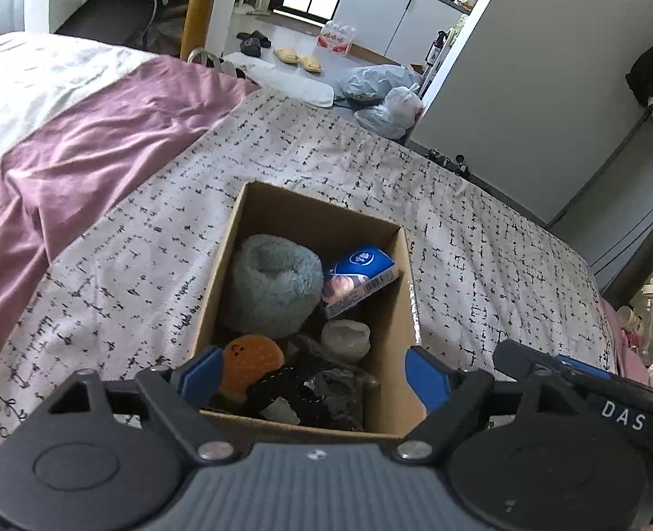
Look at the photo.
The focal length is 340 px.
| the blue tissue pack located at column 359, row 273 depth value | 28.1 centimetres. |
| farthest of the spot at pixel column 507, row 96 and the orange round plush located at column 252, row 365 | The spot at pixel column 507, row 96. |
| distant one of the spot at pixel column 246, row 232, the fluffy grey-blue roll located at column 275, row 280 | The spot at pixel column 246, row 232. |
| lens-to-spot at pixel column 344, row 46 distance | 206.2 centimetres. |
| farther from lens, the spot at pixel column 440, row 272 or the open cardboard box located at column 393, row 330 | The spot at pixel column 440, row 272. |
| the spot at pixel column 439, row 269 observed depth | 44.8 centimetres. |
| distance the fluffy grey-blue roll located at column 275, row 280 to the orange round plush located at column 252, row 365 | 6.5 centimetres. |
